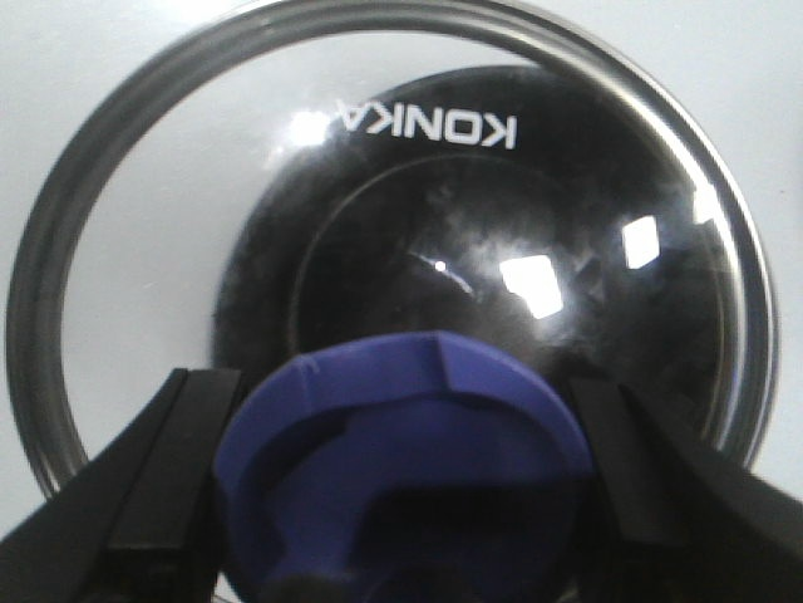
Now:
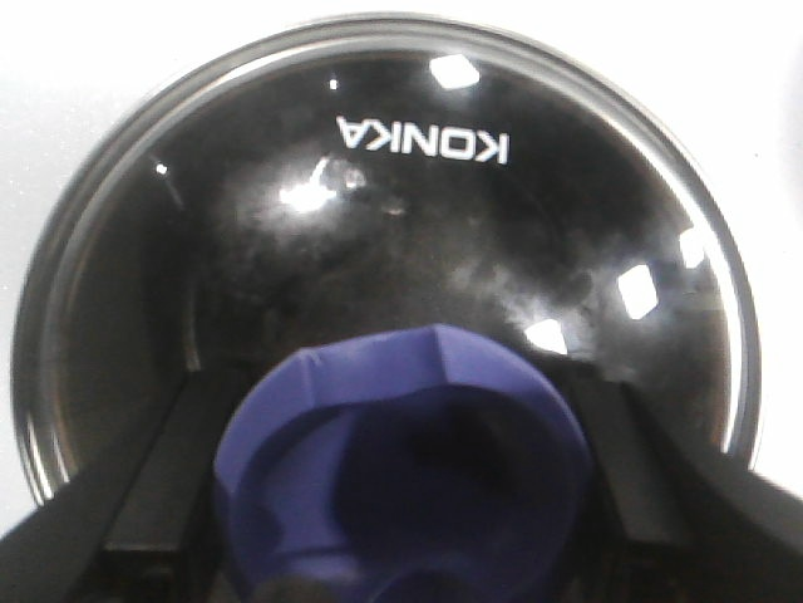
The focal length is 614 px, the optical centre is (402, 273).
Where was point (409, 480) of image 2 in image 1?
moved
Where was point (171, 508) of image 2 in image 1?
on the gripper
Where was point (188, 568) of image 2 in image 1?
on the gripper
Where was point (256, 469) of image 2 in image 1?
on the gripper
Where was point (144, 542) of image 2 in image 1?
on the gripper
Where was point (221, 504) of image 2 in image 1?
on the gripper
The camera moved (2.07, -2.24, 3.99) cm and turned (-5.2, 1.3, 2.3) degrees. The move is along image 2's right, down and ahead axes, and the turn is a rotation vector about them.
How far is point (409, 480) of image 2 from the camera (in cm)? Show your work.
Same point in image 1: it moved, so can't triangulate
Estimated depth ≈ 9.2 cm
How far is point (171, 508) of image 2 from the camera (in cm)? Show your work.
Same point in image 1: it moves with the camera, so can't triangulate
Estimated depth ≈ 7.6 cm
